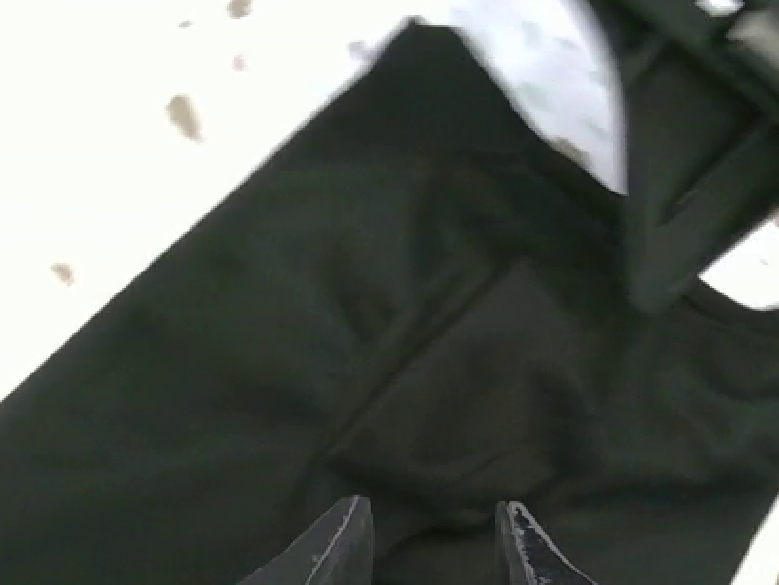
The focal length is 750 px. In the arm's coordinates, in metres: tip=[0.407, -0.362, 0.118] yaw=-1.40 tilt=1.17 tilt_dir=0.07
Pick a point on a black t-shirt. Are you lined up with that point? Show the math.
Black t-shirt: pixel (399, 324)
Going straight down, the gripper lands at: (368, 564)
Gap right in the picture ≈ 0.008 m
Gap up in the picture ≈ 0.085 m
Picture right, in the arm's axes = (cos(yaw), sin(yaw)) = (cos(-1.40), sin(-1.40)) = (0.170, -0.985)
Picture up, in the arm's axes = (-sin(yaw), cos(yaw)) = (0.985, 0.170)
Move = gap right × picture right + gap up × picture up = 0.008 × (0.170, -0.985) + 0.085 × (0.985, 0.170) = (0.085, 0.007) m
New position = tip + move = (0.407, -0.362) + (0.085, 0.007) = (0.492, -0.355) m
Length of the move = √(0.085² + 0.007²) = 0.085 m
Lined up (within 0.02 m)? 0.085 ≥ 0.02, so no
